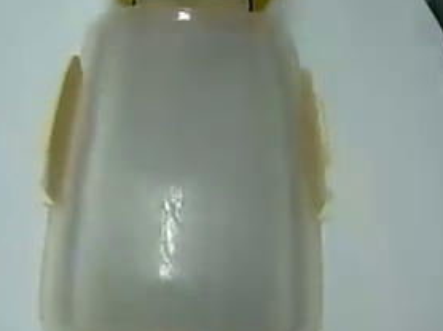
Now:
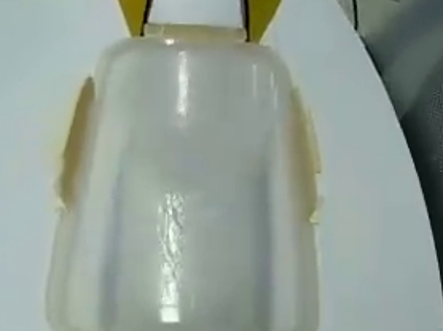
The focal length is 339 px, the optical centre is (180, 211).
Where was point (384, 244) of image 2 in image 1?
[425, 88]
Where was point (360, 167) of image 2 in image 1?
[388, 15]
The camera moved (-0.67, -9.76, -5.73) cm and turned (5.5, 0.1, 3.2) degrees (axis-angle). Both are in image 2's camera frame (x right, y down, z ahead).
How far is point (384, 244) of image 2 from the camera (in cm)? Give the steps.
Match in image 1: (425, 88)
Lens distortion: too large to triangulate
Estimated depth: about 22.9 cm
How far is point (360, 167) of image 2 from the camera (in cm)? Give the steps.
Match in image 1: (388, 15)
Lens distortion: too large to triangulate
Estimated depth: about 25.2 cm
